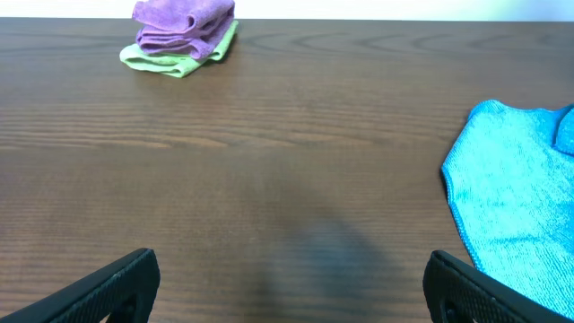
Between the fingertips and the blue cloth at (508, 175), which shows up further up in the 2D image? The blue cloth at (508, 175).
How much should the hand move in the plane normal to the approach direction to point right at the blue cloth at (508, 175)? 226 millimetres right / 70 millimetres down.
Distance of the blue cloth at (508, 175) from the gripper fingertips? 303 millimetres.
